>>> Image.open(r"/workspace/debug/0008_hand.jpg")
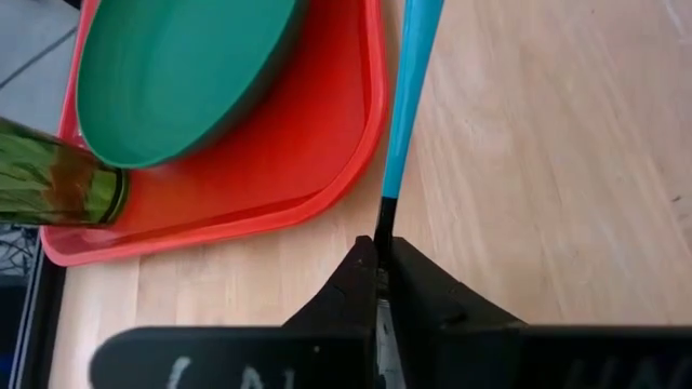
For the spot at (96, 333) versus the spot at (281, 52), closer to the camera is the spot at (281, 52).
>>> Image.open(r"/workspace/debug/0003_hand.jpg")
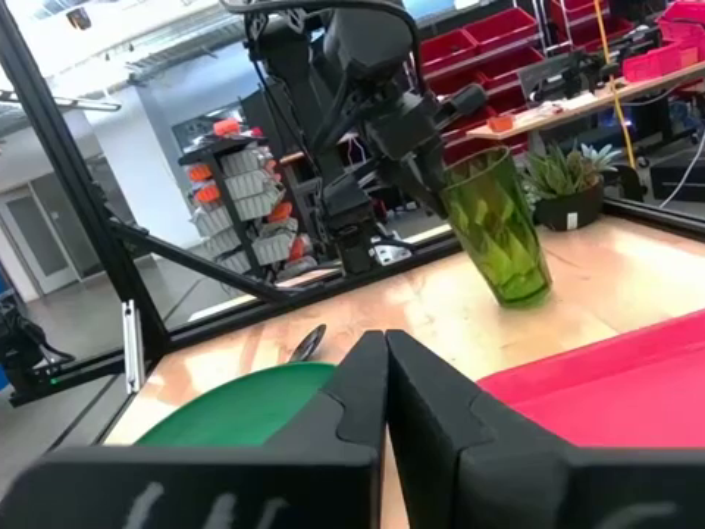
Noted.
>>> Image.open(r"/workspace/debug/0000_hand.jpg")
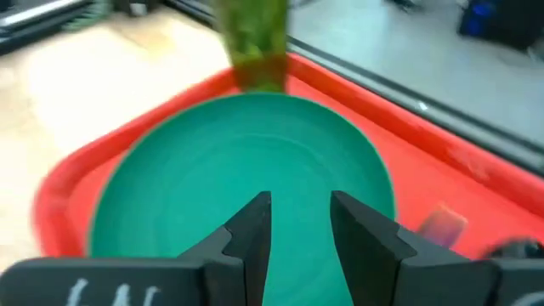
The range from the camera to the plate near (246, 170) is 0.28 m.
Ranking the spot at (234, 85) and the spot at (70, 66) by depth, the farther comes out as the spot at (70, 66).
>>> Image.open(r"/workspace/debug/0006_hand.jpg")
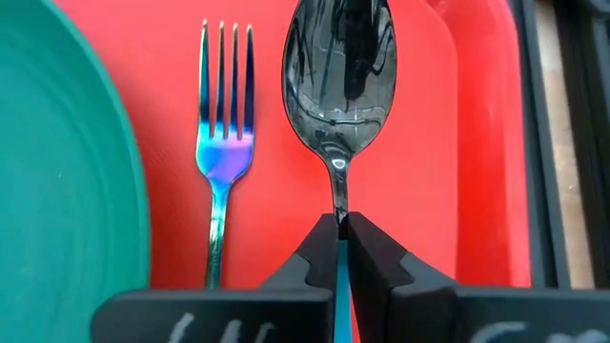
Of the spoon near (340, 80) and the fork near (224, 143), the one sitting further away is the fork.
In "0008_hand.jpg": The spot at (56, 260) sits 0.30 m from the camera.
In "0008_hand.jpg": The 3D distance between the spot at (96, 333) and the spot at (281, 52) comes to 0.27 m.
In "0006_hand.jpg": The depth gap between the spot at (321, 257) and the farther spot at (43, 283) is 0.04 m.
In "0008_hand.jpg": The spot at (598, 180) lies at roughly 0.15 m from the camera.
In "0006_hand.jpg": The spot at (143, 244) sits 0.09 m from the camera.
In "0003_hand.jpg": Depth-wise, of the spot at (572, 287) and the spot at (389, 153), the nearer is the spot at (389, 153).
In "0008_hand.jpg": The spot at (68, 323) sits 0.31 m from the camera.
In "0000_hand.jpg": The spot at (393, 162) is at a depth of 0.28 m.
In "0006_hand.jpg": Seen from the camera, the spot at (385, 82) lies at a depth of 0.11 m.
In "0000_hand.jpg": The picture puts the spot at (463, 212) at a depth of 0.24 m.
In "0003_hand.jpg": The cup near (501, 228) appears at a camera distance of 0.49 m.
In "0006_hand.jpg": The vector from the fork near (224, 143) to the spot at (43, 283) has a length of 0.08 m.
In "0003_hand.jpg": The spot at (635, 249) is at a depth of 0.57 m.
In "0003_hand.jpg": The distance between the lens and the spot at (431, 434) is 0.07 m.
